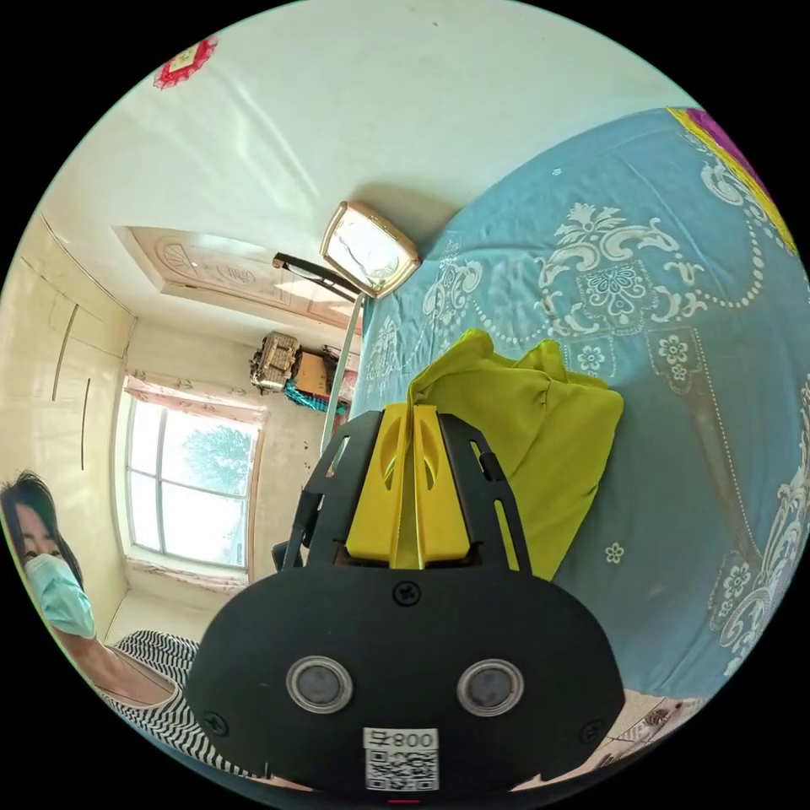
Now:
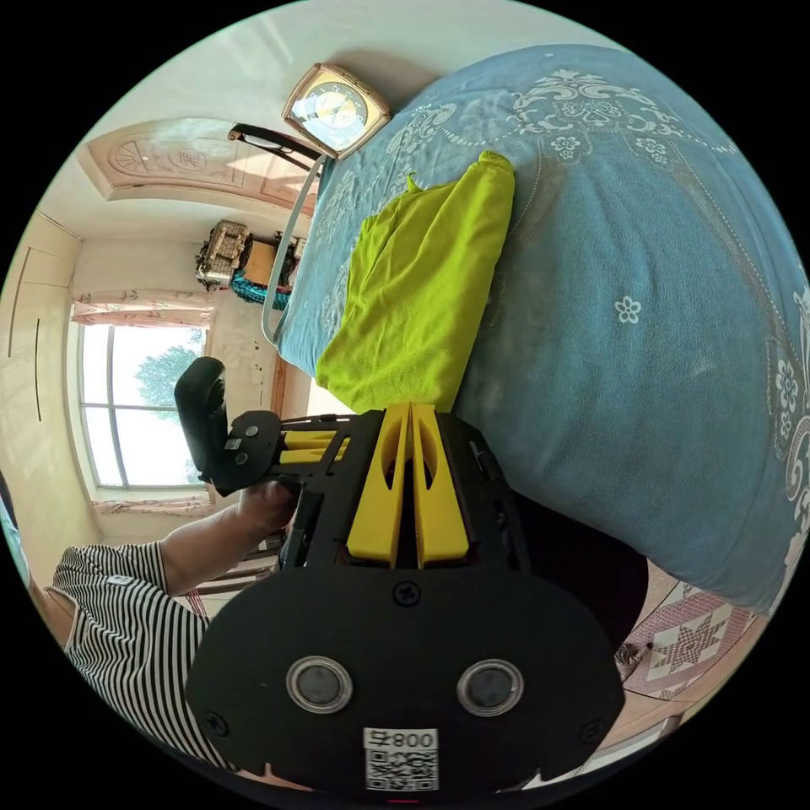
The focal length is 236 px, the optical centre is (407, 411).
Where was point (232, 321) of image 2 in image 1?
[283, 421]
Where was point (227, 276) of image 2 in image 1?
[280, 384]
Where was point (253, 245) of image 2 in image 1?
[303, 357]
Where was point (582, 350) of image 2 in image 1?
[578, 577]
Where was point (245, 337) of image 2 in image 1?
[294, 437]
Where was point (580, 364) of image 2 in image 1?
[575, 586]
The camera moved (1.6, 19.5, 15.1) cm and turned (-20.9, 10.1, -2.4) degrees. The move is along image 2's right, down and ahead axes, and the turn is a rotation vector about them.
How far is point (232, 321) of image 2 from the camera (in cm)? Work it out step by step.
Match in image 1: (283, 421)
Lens distortion: too large to triangulate
Estimated depth ~ 262.0 cm
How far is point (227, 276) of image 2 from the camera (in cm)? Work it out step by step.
Match in image 1: (280, 384)
Lens distortion: too large to triangulate
Estimated depth ~ 178.5 cm
